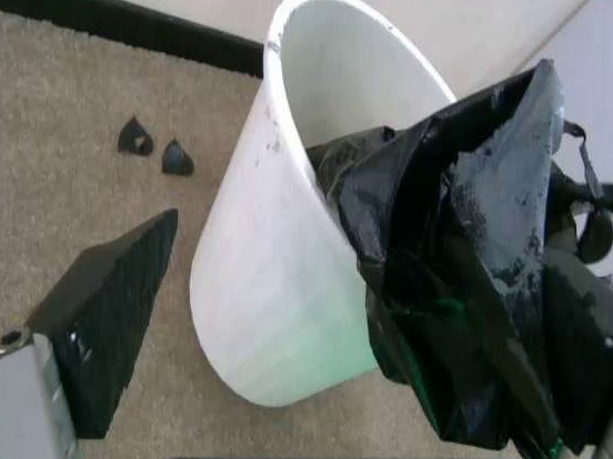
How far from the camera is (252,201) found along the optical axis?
275 millimetres

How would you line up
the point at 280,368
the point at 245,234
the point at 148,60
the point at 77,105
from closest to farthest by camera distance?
1. the point at 245,234
2. the point at 280,368
3. the point at 77,105
4. the point at 148,60

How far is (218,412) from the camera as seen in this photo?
1.306ft

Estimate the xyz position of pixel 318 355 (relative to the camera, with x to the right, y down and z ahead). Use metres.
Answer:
(0.010, 0.081, 0.309)

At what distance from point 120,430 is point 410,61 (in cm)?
41.2

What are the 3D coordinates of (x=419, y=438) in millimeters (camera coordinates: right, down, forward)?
(170, 237, 551)

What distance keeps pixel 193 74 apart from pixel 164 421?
0.407 m

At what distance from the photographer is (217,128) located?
0.568m

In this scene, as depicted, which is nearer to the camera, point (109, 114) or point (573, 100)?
point (109, 114)

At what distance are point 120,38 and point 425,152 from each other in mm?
534

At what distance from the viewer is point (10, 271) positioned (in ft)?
1.105

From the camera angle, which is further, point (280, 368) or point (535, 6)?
point (535, 6)

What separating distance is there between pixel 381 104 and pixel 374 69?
35 mm

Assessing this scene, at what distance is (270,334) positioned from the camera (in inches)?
12.37

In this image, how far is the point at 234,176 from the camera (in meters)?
0.306

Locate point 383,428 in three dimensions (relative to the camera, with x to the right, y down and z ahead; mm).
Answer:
(111, 215, 522)

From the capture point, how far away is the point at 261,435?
0.417m

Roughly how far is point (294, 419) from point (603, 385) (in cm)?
40.6

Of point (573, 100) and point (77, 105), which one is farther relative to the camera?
point (573, 100)

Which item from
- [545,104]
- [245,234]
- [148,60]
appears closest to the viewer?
[545,104]

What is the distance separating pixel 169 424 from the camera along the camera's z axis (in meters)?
0.365

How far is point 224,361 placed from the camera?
15.21 inches

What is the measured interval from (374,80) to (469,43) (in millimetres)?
570
